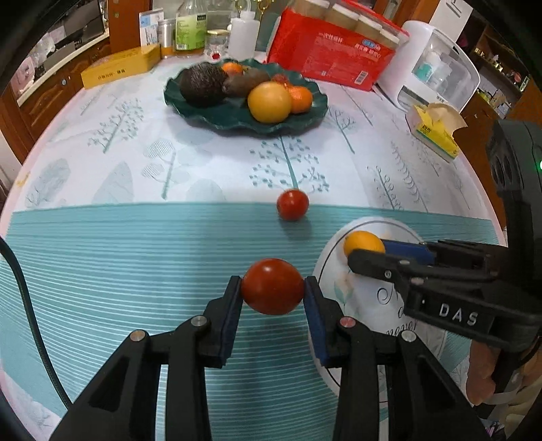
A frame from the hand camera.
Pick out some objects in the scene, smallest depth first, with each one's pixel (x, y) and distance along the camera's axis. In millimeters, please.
1. white oval placemat: [376, 304], 163 mm
2. brown avocado: [200, 84], 189 mm
3. dark green plate: [229, 114], 228 mm

